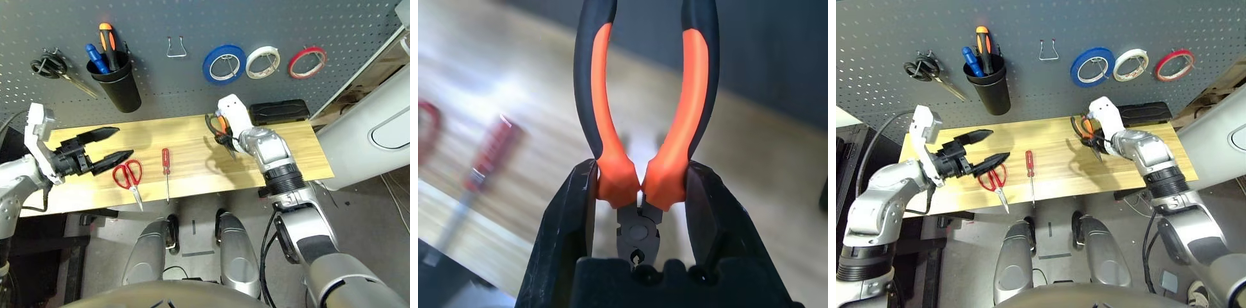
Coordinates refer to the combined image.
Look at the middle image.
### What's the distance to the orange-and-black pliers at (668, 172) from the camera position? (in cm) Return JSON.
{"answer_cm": 11.4}

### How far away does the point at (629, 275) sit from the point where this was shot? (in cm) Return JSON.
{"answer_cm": 5.9}

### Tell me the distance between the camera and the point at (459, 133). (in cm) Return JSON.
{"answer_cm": 31.5}

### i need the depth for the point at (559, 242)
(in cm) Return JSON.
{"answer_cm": 7.4}

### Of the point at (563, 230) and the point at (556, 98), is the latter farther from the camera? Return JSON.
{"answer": true}

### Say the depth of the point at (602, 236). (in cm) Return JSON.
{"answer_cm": 27.0}

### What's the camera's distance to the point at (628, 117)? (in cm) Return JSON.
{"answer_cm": 29.8}

